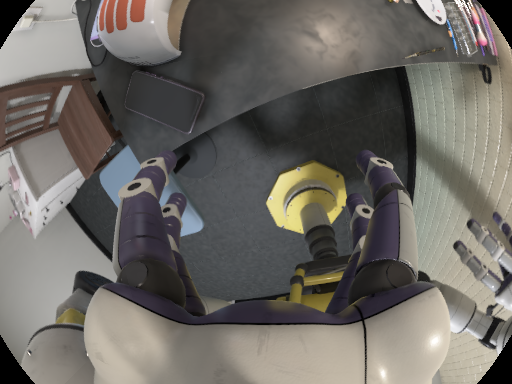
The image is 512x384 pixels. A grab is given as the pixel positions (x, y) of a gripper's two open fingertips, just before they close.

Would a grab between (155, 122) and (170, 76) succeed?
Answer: Yes

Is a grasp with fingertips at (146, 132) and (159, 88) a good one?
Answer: No

